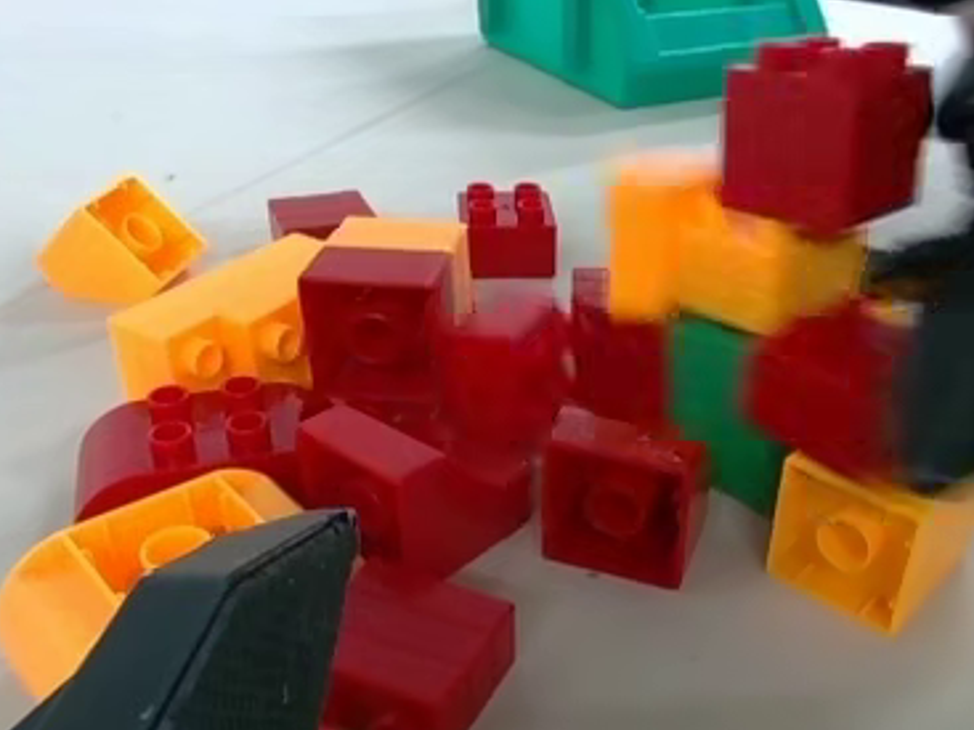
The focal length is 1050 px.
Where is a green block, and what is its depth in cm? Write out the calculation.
Location: (709, 351)
Edges: (697, 320), (747, 502)
Size in the image = √((747 - 697)² + (502 - 320)²) = 189 px
Physical size ≈ 4.1 cm
Depth = focal length × physical size / size in the image = 1050 × 4.1 / 189 = 22.8 cm
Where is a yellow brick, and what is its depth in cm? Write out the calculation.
Location: (863, 548)
Edges: (772, 531), (955, 563)
Size in the image = √((955 - 772)² + (563 - 531)²) = 186 px
Physical size ≈ 3.6 cm
Depth = focal length × physical size / size in the image = 1050 × 3.6 / 186 = 20.3 cm
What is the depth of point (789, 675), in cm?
19.2
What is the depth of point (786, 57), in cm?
18.3
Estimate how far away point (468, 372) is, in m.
0.221
